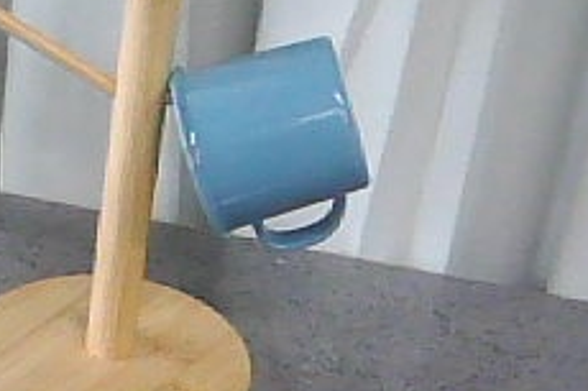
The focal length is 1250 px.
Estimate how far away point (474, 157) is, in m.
0.675
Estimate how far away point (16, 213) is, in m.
0.684
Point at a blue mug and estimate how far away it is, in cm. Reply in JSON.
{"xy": [267, 126], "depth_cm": 49.0}
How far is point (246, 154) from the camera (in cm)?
48.9
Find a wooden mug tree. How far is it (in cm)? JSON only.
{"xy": [103, 364], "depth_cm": 55.6}
